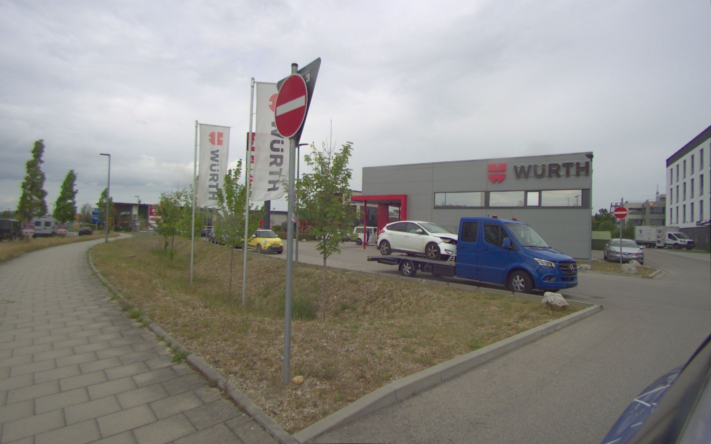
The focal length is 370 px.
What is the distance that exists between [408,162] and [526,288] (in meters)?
19.7

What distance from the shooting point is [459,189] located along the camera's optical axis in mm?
26970

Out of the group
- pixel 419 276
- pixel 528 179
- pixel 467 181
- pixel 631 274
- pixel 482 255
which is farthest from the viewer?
pixel 467 181

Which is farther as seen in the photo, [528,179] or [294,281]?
[528,179]

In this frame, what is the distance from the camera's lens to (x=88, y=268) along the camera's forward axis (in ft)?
38.0

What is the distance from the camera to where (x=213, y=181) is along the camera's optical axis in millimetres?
18105

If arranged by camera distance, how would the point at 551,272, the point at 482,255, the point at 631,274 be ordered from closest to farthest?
the point at 551,272
the point at 482,255
the point at 631,274

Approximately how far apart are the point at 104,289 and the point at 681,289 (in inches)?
645

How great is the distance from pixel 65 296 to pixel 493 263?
35.3ft

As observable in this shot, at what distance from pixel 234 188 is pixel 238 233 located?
185 cm

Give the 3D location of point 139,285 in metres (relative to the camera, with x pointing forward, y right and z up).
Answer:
(8.17, -4.71, -1.45)

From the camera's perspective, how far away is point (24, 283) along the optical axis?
8658mm

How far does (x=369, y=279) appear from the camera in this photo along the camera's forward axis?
13.3m

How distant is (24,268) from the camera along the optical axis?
12.0 m

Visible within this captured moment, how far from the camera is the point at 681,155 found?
188ft

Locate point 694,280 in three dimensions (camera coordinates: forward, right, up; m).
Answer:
(13.81, 12.93, -2.27)

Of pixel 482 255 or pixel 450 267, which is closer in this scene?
pixel 482 255

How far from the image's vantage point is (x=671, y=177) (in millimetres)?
62459

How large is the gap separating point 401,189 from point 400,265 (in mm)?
15383

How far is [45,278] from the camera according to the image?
31.3ft

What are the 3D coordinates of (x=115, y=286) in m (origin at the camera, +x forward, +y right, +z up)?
(7.76, -4.97, -1.39)

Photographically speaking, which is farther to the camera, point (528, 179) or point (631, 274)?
point (528, 179)

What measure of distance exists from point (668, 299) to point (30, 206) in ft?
113
